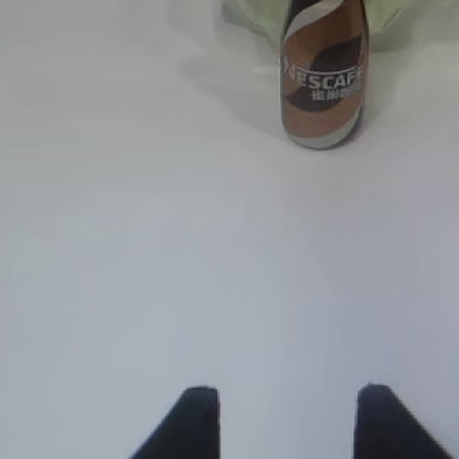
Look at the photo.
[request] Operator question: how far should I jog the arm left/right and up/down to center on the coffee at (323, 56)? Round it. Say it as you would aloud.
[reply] Right: three centimetres / up: four centimetres
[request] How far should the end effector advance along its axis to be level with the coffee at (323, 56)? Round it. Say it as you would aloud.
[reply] Thirty-three centimetres
